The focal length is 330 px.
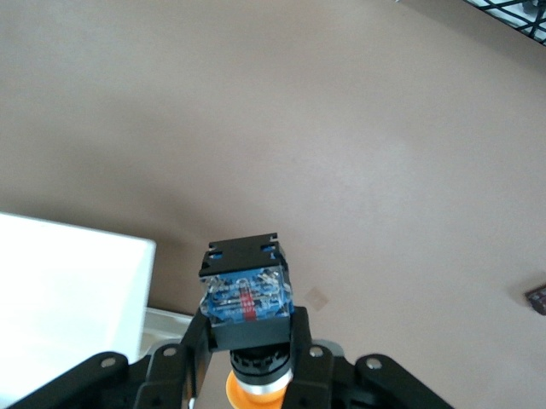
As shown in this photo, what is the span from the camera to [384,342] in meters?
0.469

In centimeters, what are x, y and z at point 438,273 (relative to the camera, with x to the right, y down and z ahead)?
(23.0, 9.6, 46.1)

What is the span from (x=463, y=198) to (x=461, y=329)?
184 mm

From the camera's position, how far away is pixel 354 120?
0.459 metres

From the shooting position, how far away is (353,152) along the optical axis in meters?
0.461

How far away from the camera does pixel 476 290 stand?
0.459 metres

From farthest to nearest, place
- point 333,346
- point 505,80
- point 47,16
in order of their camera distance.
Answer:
point 47,16, point 505,80, point 333,346

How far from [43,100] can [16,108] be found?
0.044 meters

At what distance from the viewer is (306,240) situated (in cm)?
46.9

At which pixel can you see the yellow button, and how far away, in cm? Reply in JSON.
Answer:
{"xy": [247, 290], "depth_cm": 13.0}

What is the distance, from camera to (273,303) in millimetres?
131

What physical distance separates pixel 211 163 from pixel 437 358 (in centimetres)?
42.6

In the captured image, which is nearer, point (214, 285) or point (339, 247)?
point (214, 285)

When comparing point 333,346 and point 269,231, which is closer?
point 333,346

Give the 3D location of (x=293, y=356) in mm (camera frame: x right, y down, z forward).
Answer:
(7, 57, 123)

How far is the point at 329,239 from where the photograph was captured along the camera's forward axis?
1.533 ft

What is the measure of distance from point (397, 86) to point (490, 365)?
414mm

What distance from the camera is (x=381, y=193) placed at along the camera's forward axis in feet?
1.511
